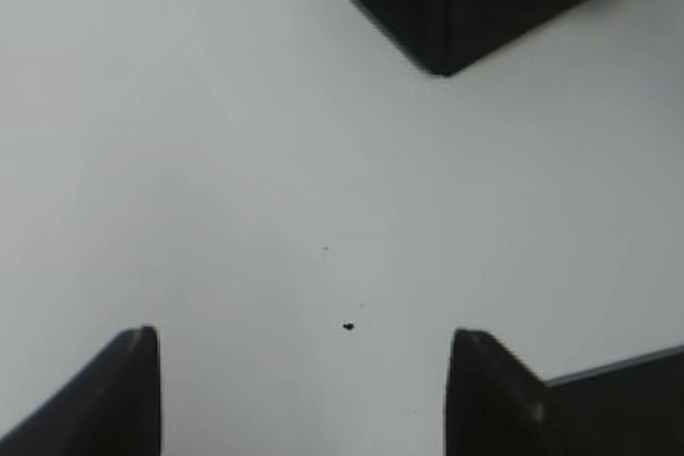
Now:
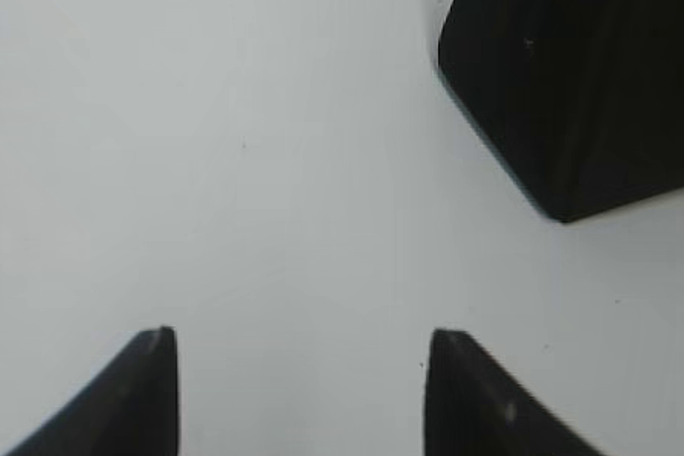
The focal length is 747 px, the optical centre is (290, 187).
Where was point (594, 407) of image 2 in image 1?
[495, 255]
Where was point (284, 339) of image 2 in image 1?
[185, 254]
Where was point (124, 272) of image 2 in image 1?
[7, 221]
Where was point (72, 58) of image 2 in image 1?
out of view
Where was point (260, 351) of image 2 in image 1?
[162, 272]
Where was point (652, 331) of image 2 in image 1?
[542, 168]
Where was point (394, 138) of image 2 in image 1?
[266, 20]
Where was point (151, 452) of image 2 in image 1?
on the gripper
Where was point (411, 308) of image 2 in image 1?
[307, 196]
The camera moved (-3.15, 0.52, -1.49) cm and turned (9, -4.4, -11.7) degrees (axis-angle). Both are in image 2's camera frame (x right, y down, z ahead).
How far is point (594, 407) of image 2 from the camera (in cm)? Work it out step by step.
Same point in image 1: (495, 255)
Lens distortion: small
Corrected for the turn = (495, 255) rotated by (-9, 4.4, 11.7) degrees = (534, 428)
Disparity in x = 534 - 594 = -60 px
Pixels from centre = 534 - 290 = 244 px
Depth = (focal length * move right - pixels from centre * move ahead) / disparity = (747 * (-3.15) - 244 * (-1.49)) / (-60) = (-2353.05 - (-363.56)) / (-60) = -1989.49 / (-60) = 33.2 cm
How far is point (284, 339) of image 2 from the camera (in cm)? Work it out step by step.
Same point in image 1: (185, 254)
Lens distortion: small
Corrected for the turn = (185, 254) rotated by (-9, 4.4, 11.7) degrees = (217, 356)
Disparity in x = 217 - 284 = -67 px
Pixels from centre = 217 - 290 = -73 px
Depth = (focal length * move right - pixels from centre * move ahead) / disparity = (747 * (-3.15) - (-73) * (-1.49)) / (-67) = (-2353.05 - 108.77) / (-67) = -2461.82 / (-67) = 36.7 cm
